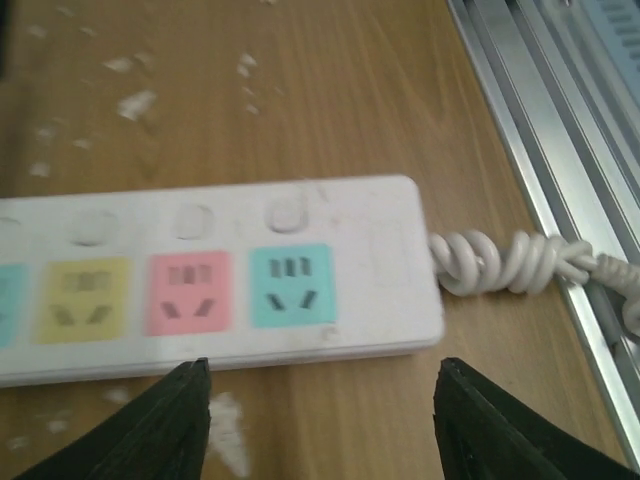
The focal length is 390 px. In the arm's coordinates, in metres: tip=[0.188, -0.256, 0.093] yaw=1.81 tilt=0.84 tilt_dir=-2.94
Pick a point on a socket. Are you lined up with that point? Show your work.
Socket: pixel (200, 280)
Spot straight below the gripper: (316, 394)
Gap right in the image ≈ -0.047 m
Gap up in the image ≈ 0.043 m
Image right, in the arm's axes = (cos(yaw), sin(yaw)) = (cos(1.81), sin(1.81)) = (-0.237, 0.972)
Image up, in the arm's axes = (-sin(yaw), cos(yaw)) = (-0.972, -0.237)
Move = gap right × image right + gap up × image up = -0.047 × (-0.237, 0.972) + 0.043 × (-0.972, -0.237) = (-0.031, -0.056) m
Target = tip + move = (0.188, -0.256) + (-0.031, -0.056) = (0.157, -0.312) m
Length of the move = √((-0.031)² + (-0.056)²) = 0.064 m
Lined up (within 0.02 m)? 0.064 ≥ 0.02, so no
